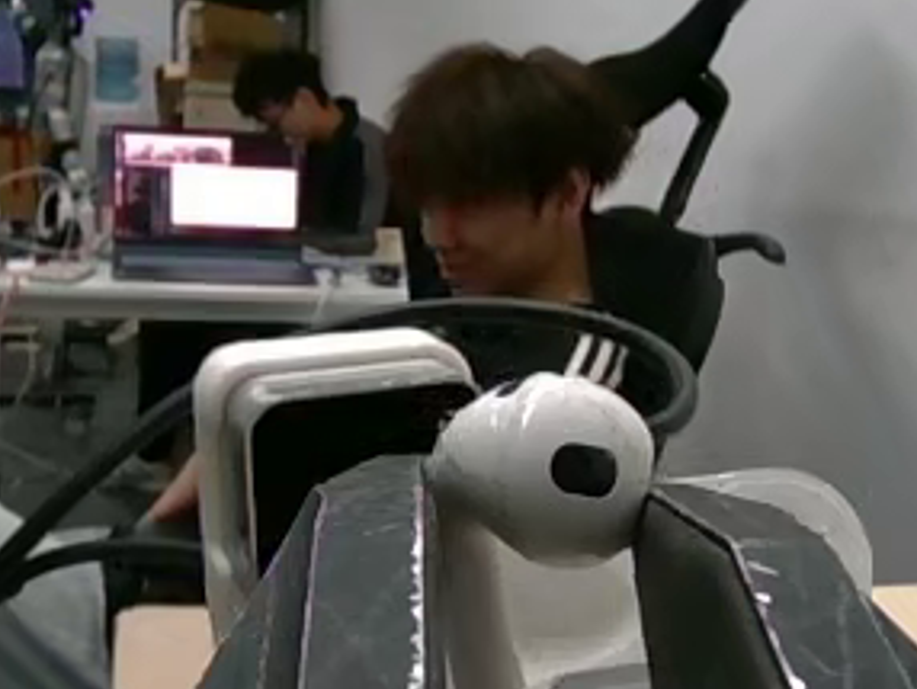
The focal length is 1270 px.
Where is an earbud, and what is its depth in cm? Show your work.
Position in the image: (543, 463)
Endpoints: (445, 432), (643, 498)
Apparent size = √((643 - 445)² + (498 - 432)²) = 209 px
True size ≈ 1.7 cm
Distance from the camera = focal length × true size / apparent size = 1270 × 1.7 / 209 = 10.3 cm
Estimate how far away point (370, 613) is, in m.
0.070
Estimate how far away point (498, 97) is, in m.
1.139
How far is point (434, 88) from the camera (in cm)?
116.5
